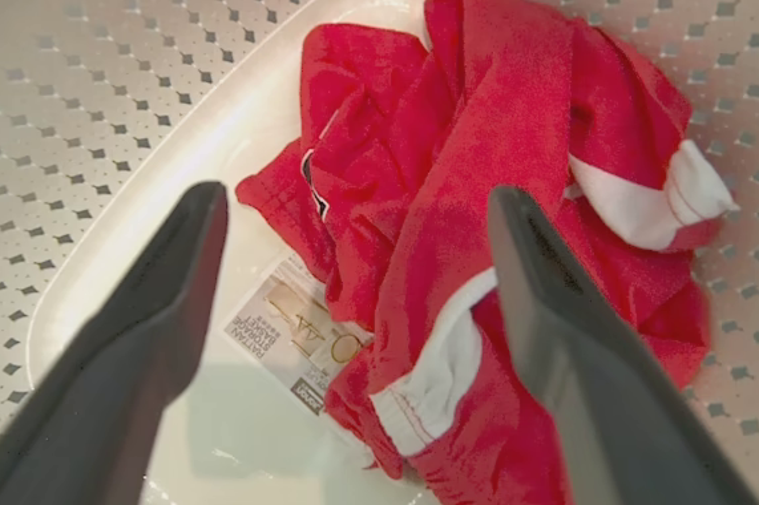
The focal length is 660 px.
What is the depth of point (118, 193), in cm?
26.3
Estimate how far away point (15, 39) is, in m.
0.170
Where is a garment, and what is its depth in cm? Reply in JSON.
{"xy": [531, 106], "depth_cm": 22.0}
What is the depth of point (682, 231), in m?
0.211
